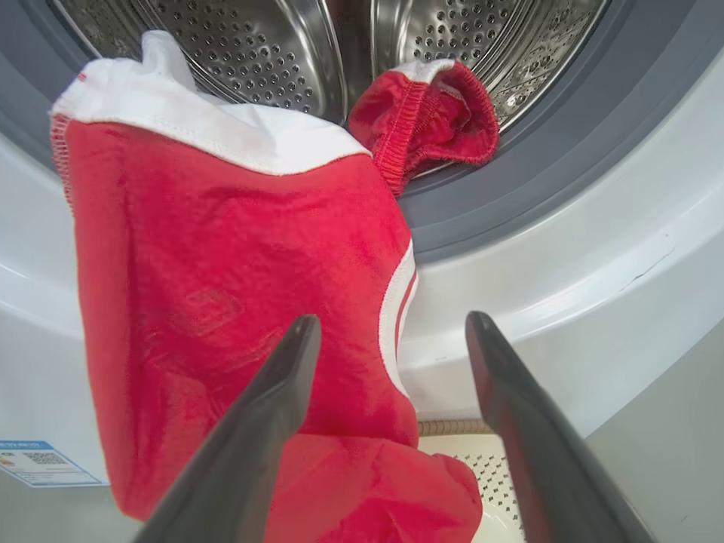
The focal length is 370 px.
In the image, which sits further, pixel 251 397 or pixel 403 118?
pixel 403 118

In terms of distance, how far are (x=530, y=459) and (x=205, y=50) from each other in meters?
0.542

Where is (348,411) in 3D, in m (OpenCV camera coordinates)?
(-0.008, 0.082, 0.211)

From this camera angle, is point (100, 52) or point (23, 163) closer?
point (23, 163)

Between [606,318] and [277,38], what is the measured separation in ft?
1.511

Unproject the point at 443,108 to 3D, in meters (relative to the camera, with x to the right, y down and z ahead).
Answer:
(0.052, -0.103, 0.232)

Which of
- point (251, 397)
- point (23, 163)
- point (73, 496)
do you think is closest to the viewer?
point (251, 397)

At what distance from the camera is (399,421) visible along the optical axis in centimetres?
22.1

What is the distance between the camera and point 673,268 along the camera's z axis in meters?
0.205

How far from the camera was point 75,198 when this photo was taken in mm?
149

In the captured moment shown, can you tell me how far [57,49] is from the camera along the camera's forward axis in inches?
7.14

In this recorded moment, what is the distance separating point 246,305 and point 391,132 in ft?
0.413

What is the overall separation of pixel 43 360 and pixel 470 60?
1.702ft

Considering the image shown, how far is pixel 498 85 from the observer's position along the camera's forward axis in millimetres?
450

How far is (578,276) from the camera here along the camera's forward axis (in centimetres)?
22.5

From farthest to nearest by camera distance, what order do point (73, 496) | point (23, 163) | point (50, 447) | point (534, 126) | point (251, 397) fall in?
point (73, 496) > point (50, 447) > point (534, 126) > point (23, 163) > point (251, 397)

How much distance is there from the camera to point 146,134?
0.154 m

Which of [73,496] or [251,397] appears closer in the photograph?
[251,397]

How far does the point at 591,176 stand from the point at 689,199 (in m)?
0.066

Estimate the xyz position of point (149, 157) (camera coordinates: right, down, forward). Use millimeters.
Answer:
(-86, -46, 157)

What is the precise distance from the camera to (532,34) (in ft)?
1.374

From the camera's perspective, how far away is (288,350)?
3.52 inches

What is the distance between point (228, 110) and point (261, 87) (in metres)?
0.349
